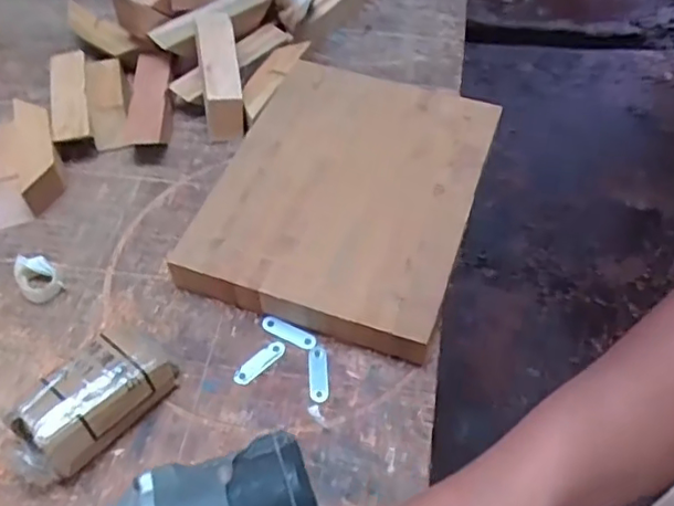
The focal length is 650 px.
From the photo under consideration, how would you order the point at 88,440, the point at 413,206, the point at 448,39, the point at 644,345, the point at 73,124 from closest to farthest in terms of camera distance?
the point at 644,345 < the point at 88,440 < the point at 413,206 < the point at 73,124 < the point at 448,39

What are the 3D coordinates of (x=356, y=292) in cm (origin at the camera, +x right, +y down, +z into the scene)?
(1.7, 3.5, 58.5)

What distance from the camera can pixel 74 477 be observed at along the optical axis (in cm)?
53.1

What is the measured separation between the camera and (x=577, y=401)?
350 millimetres

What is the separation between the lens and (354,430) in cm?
55.6

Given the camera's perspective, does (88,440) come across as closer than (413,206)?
Yes

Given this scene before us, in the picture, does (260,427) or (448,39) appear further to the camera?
(448,39)

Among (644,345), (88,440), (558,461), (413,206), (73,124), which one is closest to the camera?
(558,461)

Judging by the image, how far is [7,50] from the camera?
897 millimetres

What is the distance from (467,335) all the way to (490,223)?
39.6 centimetres

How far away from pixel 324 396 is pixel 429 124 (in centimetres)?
33.1

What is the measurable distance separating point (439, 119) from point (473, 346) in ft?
2.97

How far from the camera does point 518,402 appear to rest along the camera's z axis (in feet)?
4.78

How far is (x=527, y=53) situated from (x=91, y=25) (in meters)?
2.03

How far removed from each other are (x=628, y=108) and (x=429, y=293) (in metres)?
1.84

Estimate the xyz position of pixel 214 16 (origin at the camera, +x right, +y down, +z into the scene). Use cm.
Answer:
(-14.3, -27.8, 76.7)

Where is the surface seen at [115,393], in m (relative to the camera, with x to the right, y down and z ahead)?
(-0.179, 0.114, 0.529)

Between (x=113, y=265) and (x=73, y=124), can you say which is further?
(x=73, y=124)

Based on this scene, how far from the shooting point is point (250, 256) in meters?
0.62

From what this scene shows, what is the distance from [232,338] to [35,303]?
0.20 metres

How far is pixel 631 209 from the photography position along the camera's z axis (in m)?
1.81

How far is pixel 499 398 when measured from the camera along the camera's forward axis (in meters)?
1.46

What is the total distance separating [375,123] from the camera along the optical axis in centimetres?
72.9
